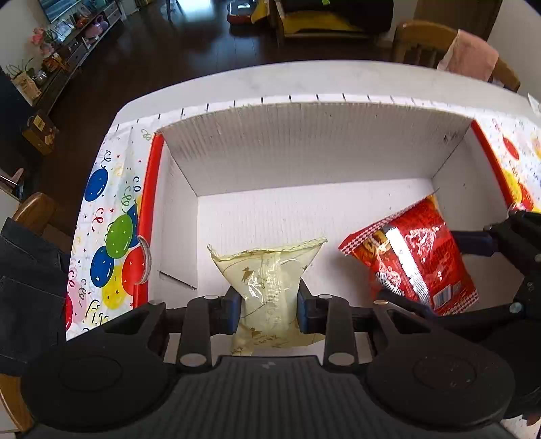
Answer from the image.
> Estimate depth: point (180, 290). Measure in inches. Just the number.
7.3
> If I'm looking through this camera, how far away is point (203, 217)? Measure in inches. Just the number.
10.0
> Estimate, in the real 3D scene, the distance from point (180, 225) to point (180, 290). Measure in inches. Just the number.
2.2
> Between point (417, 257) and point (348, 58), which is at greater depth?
point (348, 58)
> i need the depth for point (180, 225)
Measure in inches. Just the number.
8.1
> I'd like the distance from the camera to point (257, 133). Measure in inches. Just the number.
7.5
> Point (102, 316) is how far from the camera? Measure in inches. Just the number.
8.8
